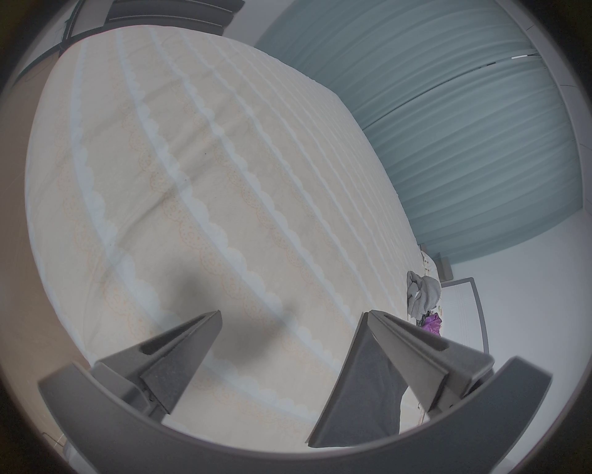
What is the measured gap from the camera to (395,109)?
0.97 metres

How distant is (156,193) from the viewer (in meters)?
0.10

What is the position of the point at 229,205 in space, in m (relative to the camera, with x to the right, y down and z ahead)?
(-0.067, -0.032, 0.152)

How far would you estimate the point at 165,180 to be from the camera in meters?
0.11

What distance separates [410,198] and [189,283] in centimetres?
172.1

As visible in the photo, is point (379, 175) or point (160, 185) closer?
point (160, 185)

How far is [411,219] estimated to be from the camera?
1.39 metres

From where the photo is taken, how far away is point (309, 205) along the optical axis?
0.24m

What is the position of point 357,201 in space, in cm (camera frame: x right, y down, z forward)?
(15.8, -9.0, 38.6)

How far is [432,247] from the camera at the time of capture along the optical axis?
1398 mm

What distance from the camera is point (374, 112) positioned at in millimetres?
1075

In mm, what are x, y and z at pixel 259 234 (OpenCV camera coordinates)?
(-38, -2, 167)

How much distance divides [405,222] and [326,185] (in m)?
0.95

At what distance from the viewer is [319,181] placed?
28.6 centimetres

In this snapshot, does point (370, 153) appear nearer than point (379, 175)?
No

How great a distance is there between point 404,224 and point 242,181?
3.383ft

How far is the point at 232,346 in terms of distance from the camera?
11.4 cm

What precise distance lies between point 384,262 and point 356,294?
0.20 meters

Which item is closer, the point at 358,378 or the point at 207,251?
the point at 207,251

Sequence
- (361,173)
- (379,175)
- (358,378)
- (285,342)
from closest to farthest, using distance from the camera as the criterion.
(285,342)
(358,378)
(361,173)
(379,175)

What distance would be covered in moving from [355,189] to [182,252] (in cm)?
41.0

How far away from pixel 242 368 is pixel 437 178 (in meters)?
1.74

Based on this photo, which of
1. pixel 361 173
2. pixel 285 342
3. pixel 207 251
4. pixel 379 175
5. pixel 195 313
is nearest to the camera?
pixel 195 313
